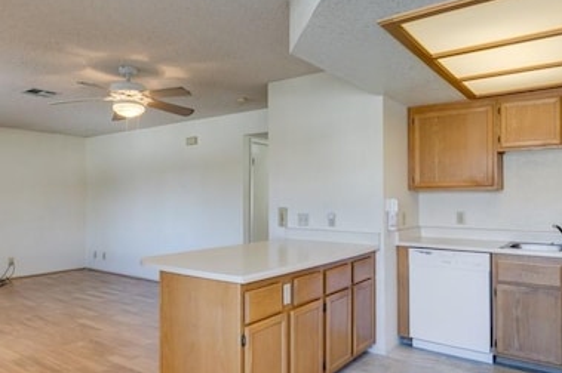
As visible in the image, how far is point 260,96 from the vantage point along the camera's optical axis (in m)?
4.68

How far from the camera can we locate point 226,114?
5542mm

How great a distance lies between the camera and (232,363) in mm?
2119

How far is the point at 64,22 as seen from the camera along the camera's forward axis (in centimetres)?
269

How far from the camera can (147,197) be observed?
21.2ft

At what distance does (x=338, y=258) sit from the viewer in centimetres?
288

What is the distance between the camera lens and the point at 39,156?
6808mm

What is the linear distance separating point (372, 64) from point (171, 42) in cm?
149

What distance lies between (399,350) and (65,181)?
20.6 feet

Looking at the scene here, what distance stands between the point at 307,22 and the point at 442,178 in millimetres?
2268

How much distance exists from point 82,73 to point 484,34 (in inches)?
129

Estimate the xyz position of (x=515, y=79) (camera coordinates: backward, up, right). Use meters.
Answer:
(-3.18, 0.80, 1.74)

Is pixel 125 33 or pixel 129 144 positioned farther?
pixel 129 144

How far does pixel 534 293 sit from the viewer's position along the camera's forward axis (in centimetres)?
312

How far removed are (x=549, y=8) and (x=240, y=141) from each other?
3.82m

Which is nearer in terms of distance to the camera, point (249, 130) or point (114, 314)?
point (114, 314)

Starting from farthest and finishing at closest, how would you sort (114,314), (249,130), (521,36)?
(249,130), (114,314), (521,36)

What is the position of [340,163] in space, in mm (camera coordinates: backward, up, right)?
(-3687, 203, 515)

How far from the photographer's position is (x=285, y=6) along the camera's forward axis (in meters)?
2.56

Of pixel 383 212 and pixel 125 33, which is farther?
pixel 383 212

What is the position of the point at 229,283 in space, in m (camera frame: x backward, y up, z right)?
(-2.14, -0.51, -0.28)

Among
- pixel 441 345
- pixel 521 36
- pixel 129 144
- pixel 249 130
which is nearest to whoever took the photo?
pixel 521 36

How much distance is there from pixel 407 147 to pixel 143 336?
3.07 m
